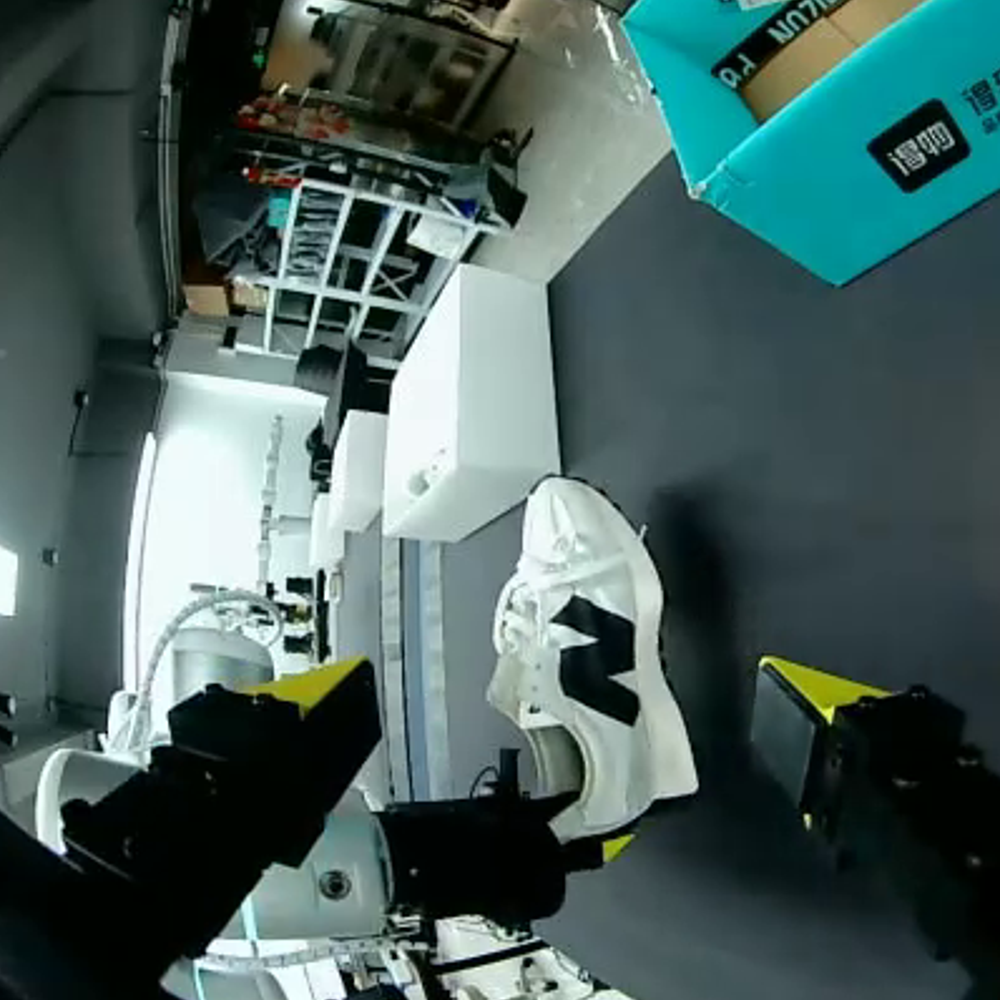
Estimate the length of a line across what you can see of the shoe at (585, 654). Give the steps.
Physical span ≈ 12.2 cm
Opposite edges: (496, 671), (656, 641)
Span in the image = √((656 − 496)² + (671 − 641)²) = 163 px
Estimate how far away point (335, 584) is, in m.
2.38
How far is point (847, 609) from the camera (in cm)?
31.4
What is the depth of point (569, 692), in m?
0.34
